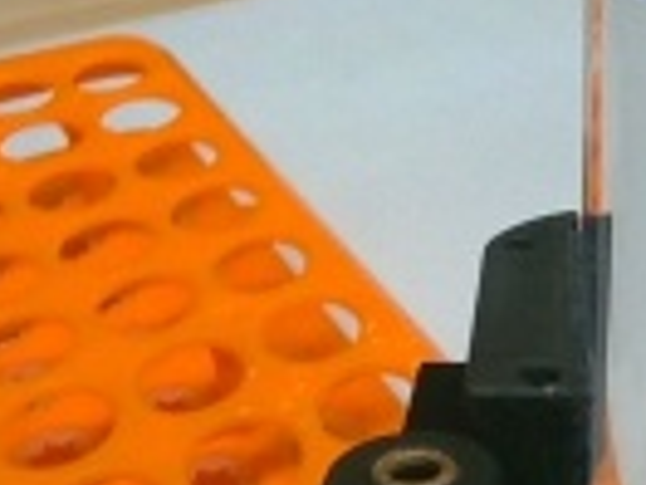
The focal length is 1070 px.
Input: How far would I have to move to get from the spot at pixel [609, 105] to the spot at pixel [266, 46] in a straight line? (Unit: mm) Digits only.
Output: 332
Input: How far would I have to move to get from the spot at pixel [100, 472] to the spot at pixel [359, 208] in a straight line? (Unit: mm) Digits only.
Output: 150
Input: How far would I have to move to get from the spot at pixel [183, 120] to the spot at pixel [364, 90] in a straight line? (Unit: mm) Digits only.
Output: 115
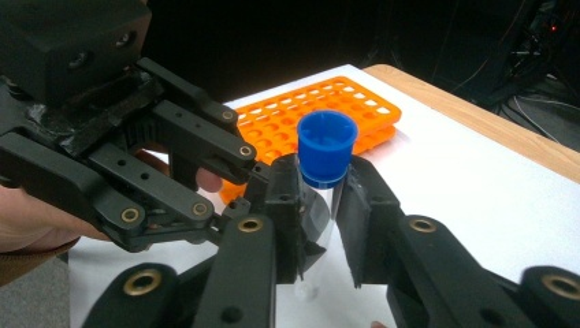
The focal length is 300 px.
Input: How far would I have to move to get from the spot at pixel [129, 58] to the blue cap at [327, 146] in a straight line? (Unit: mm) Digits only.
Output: 113
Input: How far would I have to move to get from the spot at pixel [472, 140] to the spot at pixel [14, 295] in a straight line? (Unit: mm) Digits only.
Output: 1387
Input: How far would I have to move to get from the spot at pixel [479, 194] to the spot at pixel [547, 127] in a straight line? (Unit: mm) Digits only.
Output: 1530
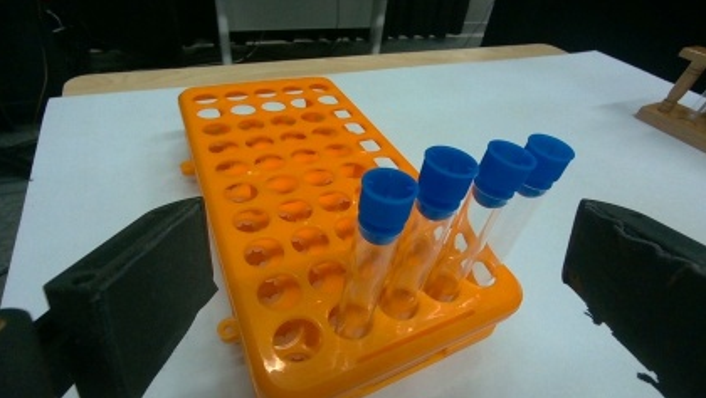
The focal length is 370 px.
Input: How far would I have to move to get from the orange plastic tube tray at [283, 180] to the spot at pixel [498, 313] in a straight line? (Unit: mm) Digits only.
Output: 131
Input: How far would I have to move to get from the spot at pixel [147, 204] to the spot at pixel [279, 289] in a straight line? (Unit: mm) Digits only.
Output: 147
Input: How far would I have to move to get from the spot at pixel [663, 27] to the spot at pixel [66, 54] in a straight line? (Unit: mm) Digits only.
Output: 1822
